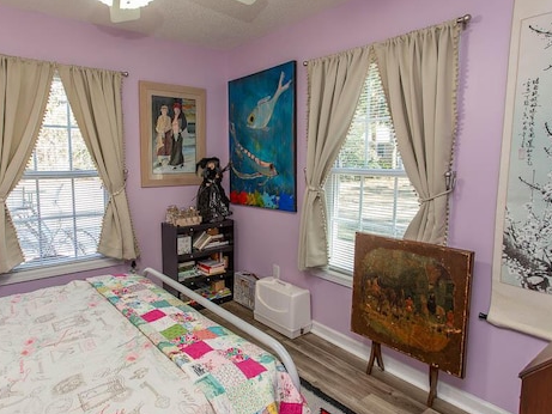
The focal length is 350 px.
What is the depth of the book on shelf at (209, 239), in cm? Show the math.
Edges: (193, 244), (223, 235)
Real size ≈ 31.2 cm
Size in pixels = √((223 − 193)² + (244 − 235)²) = 31 px
Distance from the camera = focal length × real size ÷ size in pixels = 350 × 31.2 ÷ 31 = 352.3 cm
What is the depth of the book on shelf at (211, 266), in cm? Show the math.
Edges: (196, 267), (226, 267)
Real size ≈ 30.5 cm
Size in pixels = 226 − 196 = 30 px
Distance from the camera = focal length × real size ÷ size in pixels = 350 × 30.5 ÷ 30 = 355.8 cm
